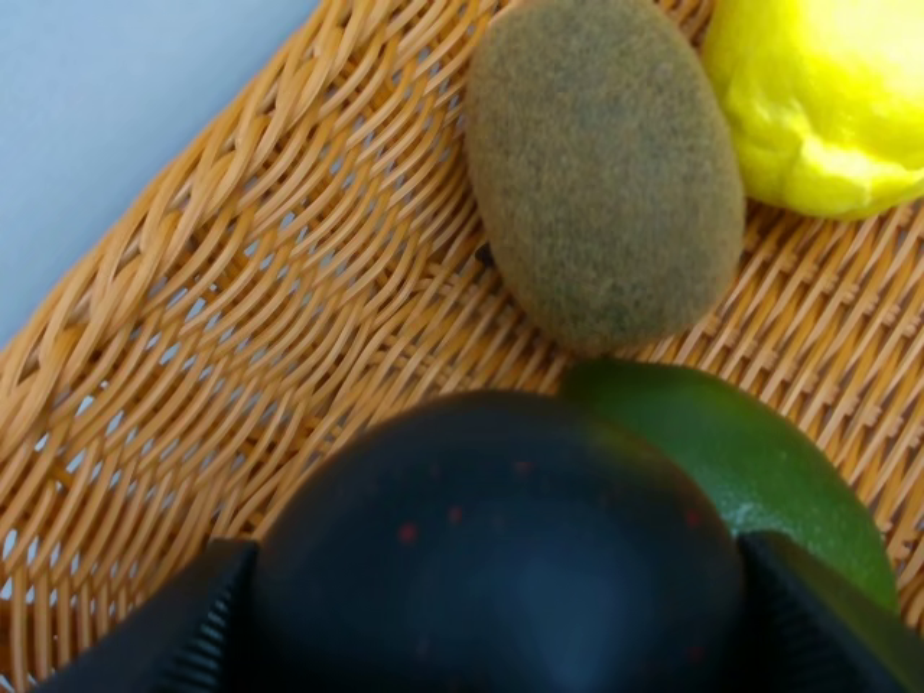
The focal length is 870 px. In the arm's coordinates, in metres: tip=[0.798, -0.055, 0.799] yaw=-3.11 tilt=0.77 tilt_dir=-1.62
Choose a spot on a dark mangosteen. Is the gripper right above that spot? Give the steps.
Dark mangosteen: pixel (498, 542)
Spot straight below the gripper: (493, 565)
Error right in the image ~ -0.004 m
Error up in the image ~ -0.003 m
Image right, in the arm's axes = (cos(yaw), sin(yaw)) = (cos(-3.11), sin(-3.11)) = (-1.000, -0.032)
Image up, in the arm's axes = (-sin(yaw), cos(yaw)) = (0.032, -1.000)
Move = error right * image right + error up * image up = -0.004 * (-1.000, -0.032) + (-0.003) * (0.032, -1.000) = (0.004, 0.003) m
Target = tip + move = (0.798, -0.055) + (0.004, 0.003) = (0.802, -0.052) m
Length of the move = sqrt(0.004**2 + 0.003**2) = 0.005 m
Lined up (within 0.02 m)? 0.005 < 0.02, so yes
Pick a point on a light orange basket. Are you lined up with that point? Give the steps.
Light orange basket: pixel (218, 363)
Spot straight below the gripper: (493, 565)
Error right in the image ~ -0.052 m
Error up in the image ~ 0.048 m
Image right, in the arm's axes = (cos(yaw), sin(yaw)) = (cos(-3.11), sin(-3.11)) = (-1.000, -0.032)
Image up, in the arm's axes = (-sin(yaw), cos(yaw)) = (0.032, -1.000)
Move = error right * image right + error up * image up = -0.052 * (-1.000, -0.032) + 0.048 * (0.032, -1.000) = (0.054, -0.046) m
Target = tip + move = (0.798, -0.055) + (0.054, -0.046) = (0.852, -0.101) m
Length of the move = sqrt(0.054**2 + (-0.046)**2) = 0.071 m
Lined up (within 0.02 m)? 0.071 >= 0.02, so no
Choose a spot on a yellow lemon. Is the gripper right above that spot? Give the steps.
Yellow lemon: pixel (823, 101)
Spot straight below the gripper: (493, 565)
Error right in the image ~ 0.067 m
Error up in the image ~ 0.091 m
Image right, in the arm's axes = (cos(yaw), sin(yaw)) = (cos(-3.11), sin(-3.11)) = (-1.000, -0.032)
Image up, in the arm's axes = (-sin(yaw), cos(yaw)) = (0.032, -1.000)
Move = error right * image right + error up * image up = 0.067 * (-1.000, -0.032) + 0.091 * (0.032, -1.000) = (-0.064, -0.093) m
Target = tip + move = (0.798, -0.055) + (-0.064, -0.093) = (0.734, -0.148) m
Length of the move = sqrt((-0.064)**2 + (-0.093)**2) = 0.113 m
Lined up (within 0.02 m)? 0.113 >= 0.02, so no
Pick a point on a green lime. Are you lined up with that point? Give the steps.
Green lime: pixel (751, 462)
Spot straight below the gripper: (493, 565)
Error right in the image ~ 0.043 m
Error up in the image ~ 0.018 m
Image right, in the arm's axes = (cos(yaw), sin(yaw)) = (cos(-3.11), sin(-3.11)) = (-1.000, -0.032)
Image up, in the arm's axes = (-sin(yaw), cos(yaw)) = (0.032, -1.000)
Move = error right * image right + error up * image up = 0.043 * (-1.000, -0.032) + 0.018 * (0.032, -1.000) = (-0.042, -0.019) m
Target = tip + move = (0.798, -0.055) + (-0.042, -0.019) = (0.756, -0.074) m
Length of the move = sqrt((-0.042)**2 + (-0.019)**2) = 0.046 m
Lined up (within 0.02 m)? 0.046 >= 0.02, so no
